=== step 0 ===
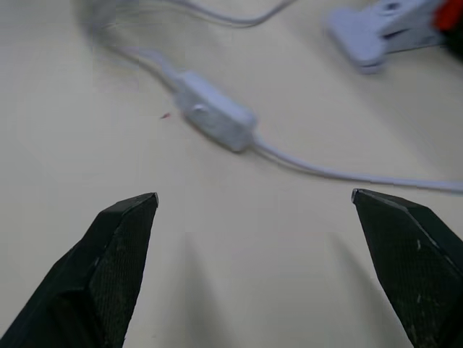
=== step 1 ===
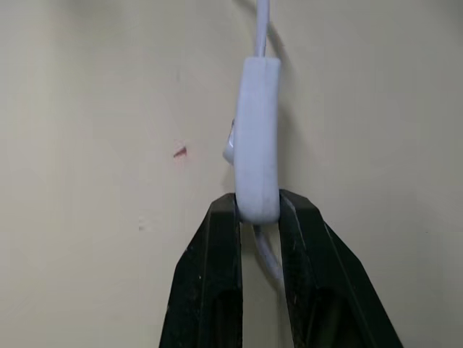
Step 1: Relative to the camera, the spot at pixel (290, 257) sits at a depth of 74mm.
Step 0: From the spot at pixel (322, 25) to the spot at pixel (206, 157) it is 186mm.
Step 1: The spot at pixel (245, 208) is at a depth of 87mm.
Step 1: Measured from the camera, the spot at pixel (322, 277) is 62mm away.
